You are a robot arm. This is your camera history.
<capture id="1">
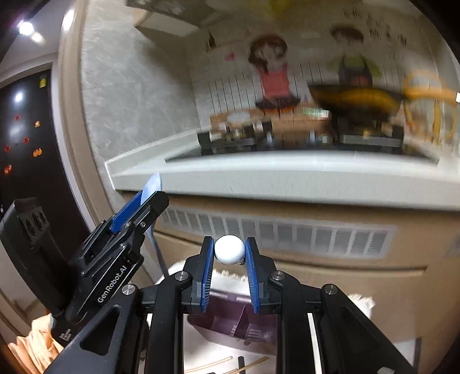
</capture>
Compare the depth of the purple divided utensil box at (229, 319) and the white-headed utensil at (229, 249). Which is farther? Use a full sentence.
Between the white-headed utensil at (229, 249) and the purple divided utensil box at (229, 319), the one that lies farther from the camera is the purple divided utensil box.
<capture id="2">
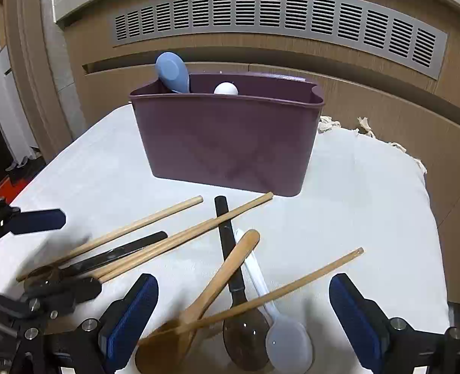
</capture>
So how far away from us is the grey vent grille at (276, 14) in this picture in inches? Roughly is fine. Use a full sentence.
The camera is separated from the grey vent grille at (276, 14) by 10 in.
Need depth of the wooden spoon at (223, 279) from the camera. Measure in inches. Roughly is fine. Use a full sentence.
The camera sees the wooden spoon at (223, 279) at a depth of 7 in.
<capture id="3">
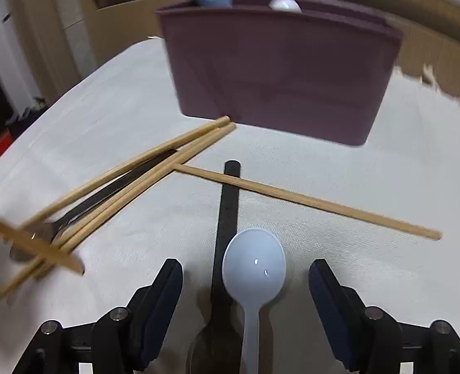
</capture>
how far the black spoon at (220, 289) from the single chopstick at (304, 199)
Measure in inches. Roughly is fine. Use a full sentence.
Measured in 3D, the distance from the black spoon at (220, 289) to the single chopstick at (304, 199) is 3 in.
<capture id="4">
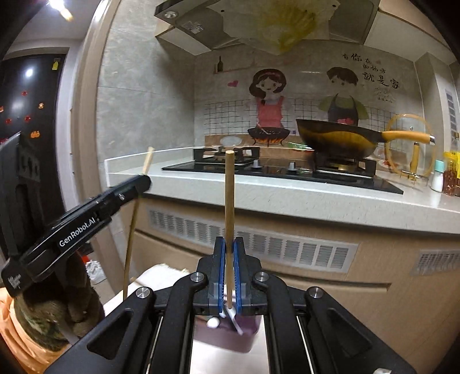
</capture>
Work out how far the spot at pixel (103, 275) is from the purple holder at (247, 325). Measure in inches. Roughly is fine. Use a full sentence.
The distance separating the spot at pixel (103, 275) and the purple holder at (247, 325) is roughly 52 in.
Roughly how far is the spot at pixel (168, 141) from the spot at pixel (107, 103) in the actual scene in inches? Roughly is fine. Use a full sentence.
Taking depth into account, the spot at pixel (168, 141) and the spot at pixel (107, 103) are 16 in apart.
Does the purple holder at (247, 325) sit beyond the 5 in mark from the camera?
Yes.
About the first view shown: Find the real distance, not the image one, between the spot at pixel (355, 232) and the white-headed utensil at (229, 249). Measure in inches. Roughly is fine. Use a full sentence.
The actual distance between the spot at pixel (355, 232) and the white-headed utensil at (229, 249) is close to 10 in.
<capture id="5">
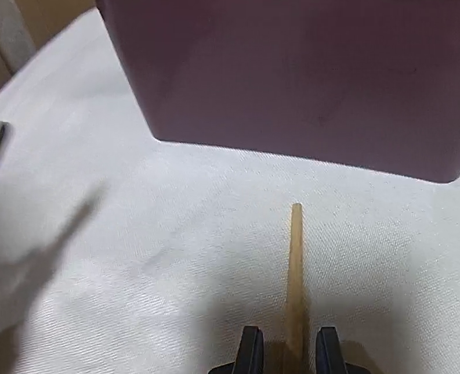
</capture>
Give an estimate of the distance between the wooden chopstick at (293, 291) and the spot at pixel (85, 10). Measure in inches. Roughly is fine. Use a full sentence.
A straight line from the wooden chopstick at (293, 291) to the spot at pixel (85, 10) would be 18 in long.
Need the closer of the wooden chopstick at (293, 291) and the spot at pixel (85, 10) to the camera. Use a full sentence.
Comparing the wooden chopstick at (293, 291) with the spot at pixel (85, 10), the nearer to the camera is the wooden chopstick at (293, 291).
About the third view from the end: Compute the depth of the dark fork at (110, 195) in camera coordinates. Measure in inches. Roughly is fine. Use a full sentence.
The estimated depth of the dark fork at (110, 195) from the camera is 7 in.
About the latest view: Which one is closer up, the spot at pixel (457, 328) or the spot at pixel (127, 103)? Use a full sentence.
Looking at the spot at pixel (457, 328) and the spot at pixel (127, 103), the camera sits closer to the spot at pixel (457, 328).
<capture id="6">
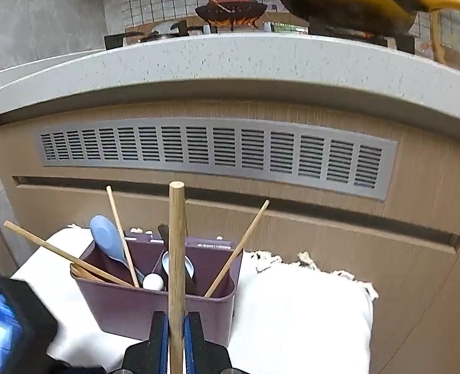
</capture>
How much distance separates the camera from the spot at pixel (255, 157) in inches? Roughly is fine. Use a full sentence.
Seen from the camera, the spot at pixel (255, 157) lies at a depth of 15 in.
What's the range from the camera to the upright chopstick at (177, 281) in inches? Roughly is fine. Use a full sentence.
From the viewpoint of this photo, the upright chopstick at (177, 281) is 4 in away.
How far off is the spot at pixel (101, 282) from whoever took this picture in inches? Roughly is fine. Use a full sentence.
The estimated depth of the spot at pixel (101, 282) from the camera is 10 in.
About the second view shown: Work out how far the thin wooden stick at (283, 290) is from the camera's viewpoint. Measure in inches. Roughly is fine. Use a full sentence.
The z-distance from the camera to the thin wooden stick at (283, 290) is 6 in.
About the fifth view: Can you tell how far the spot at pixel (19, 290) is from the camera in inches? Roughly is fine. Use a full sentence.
The estimated depth of the spot at pixel (19, 290) from the camera is 6 in.
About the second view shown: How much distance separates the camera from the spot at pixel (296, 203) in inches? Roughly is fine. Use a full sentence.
By my estimate, the spot at pixel (296, 203) is 9 in from the camera.
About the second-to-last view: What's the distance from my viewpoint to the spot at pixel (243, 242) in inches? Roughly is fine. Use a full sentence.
Measured from the camera, the spot at pixel (243, 242) is 6 in away.
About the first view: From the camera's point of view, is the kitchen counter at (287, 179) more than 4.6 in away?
Yes.
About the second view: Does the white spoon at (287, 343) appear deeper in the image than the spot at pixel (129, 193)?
No.
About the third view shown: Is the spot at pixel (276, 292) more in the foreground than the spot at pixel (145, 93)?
Yes.
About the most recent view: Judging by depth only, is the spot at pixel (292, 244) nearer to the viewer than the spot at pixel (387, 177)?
No.
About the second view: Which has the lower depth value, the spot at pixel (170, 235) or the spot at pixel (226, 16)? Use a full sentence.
Between the spot at pixel (226, 16) and the spot at pixel (170, 235), the nearer to the camera turns out to be the spot at pixel (170, 235).
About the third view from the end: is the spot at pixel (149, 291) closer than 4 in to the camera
Yes.
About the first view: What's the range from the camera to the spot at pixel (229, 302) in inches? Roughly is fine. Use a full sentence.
The z-distance from the camera to the spot at pixel (229, 302) is 12 in.
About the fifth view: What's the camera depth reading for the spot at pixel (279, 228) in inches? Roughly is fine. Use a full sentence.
The estimated depth of the spot at pixel (279, 228) from the camera is 6 in.
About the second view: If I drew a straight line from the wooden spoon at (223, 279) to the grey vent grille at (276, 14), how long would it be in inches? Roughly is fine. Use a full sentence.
A string stretched from the wooden spoon at (223, 279) to the grey vent grille at (276, 14) would measure 13 in.
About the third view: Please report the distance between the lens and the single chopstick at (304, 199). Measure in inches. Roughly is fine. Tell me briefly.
The depth of the single chopstick at (304, 199) is 6 in.
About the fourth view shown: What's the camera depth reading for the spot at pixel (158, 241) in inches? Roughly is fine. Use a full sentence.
Measured from the camera, the spot at pixel (158, 241) is 22 in away.
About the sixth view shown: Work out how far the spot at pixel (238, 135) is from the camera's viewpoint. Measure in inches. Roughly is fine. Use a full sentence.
The spot at pixel (238, 135) is at a depth of 14 in.
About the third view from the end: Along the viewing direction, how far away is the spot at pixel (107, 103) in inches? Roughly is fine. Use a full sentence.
The z-distance from the camera to the spot at pixel (107, 103) is 19 in.
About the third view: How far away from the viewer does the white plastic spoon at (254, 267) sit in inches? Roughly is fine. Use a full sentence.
Measured from the camera, the white plastic spoon at (254, 267) is 5 in away.
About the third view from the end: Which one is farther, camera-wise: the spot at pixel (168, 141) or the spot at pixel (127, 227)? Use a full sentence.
Of the spot at pixel (168, 141) and the spot at pixel (127, 227), the more distant from the viewpoint is the spot at pixel (168, 141).
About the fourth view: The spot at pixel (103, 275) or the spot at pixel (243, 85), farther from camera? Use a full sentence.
Of the spot at pixel (103, 275) and the spot at pixel (243, 85), the one sitting further away is the spot at pixel (103, 275).
